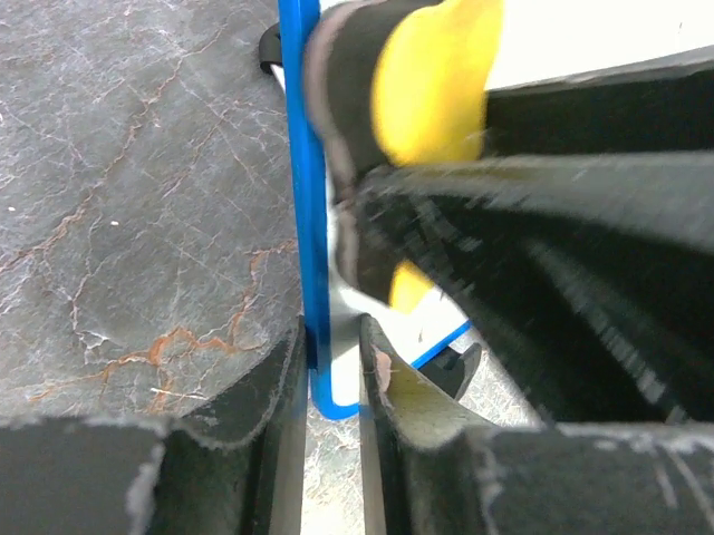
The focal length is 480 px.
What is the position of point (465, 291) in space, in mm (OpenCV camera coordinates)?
(19, 4, 83)

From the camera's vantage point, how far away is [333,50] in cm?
7.5

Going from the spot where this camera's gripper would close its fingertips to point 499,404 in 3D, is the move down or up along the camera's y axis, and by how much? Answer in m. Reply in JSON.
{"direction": "down", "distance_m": 0.049}

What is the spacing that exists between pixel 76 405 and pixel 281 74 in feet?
0.479

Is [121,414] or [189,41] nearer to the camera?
[121,414]

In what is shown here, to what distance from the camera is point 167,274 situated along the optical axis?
0.166 meters

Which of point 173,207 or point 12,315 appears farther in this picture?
point 173,207

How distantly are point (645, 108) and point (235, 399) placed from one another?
0.084m

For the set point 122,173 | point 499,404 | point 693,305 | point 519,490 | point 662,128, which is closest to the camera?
point 519,490

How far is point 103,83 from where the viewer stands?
0.162 metres

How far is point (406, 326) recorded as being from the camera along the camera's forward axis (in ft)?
0.553

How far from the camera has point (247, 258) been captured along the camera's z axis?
0.183 meters

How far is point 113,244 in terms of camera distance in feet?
0.518

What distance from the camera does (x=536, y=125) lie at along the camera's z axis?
0.093 metres

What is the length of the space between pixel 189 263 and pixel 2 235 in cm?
5.6

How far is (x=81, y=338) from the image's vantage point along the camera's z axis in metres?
0.150

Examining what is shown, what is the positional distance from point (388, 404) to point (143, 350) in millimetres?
109

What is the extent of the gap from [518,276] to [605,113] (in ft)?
0.117

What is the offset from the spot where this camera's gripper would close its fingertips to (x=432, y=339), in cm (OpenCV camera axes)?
(3.6, 0.9, 3.8)

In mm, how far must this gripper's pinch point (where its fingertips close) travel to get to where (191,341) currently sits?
55

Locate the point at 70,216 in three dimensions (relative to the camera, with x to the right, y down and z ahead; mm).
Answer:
(-93, -16, 152)

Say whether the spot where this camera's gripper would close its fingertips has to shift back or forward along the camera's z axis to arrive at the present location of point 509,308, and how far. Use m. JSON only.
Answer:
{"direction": "back", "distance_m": 0.072}

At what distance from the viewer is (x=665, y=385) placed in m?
0.063

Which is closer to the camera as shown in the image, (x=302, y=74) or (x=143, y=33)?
(x=302, y=74)

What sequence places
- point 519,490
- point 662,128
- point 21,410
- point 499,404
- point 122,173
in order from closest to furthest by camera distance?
1. point 519,490
2. point 662,128
3. point 21,410
4. point 122,173
5. point 499,404

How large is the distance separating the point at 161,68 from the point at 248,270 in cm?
8.1

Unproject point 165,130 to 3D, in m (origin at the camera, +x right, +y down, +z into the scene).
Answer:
(-0.070, -0.050, 0.172)
